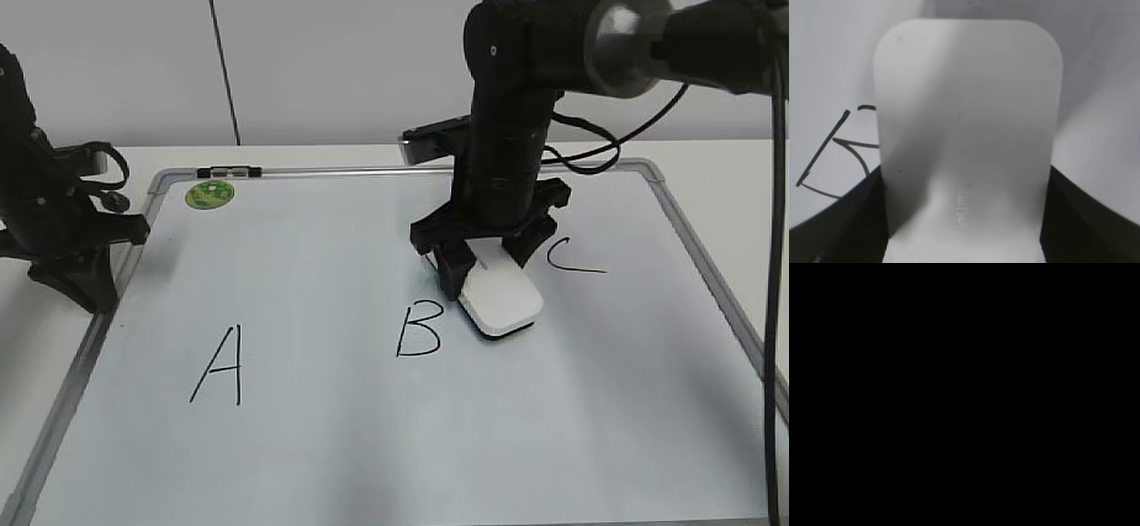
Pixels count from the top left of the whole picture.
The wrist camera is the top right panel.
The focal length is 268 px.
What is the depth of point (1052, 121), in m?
0.095
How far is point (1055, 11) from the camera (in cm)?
13.2
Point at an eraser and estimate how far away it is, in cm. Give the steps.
Location: (967, 137)
Opposite edges: (878, 141), (1052, 141)
Size in the image = 1052 - 878 = 174 px
Physical size ≈ 6.3 cm
Distance from the camera = focal length * physical size / size in the image = 268 * 6.3 / 174 = 9.7 cm
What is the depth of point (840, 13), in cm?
13.9
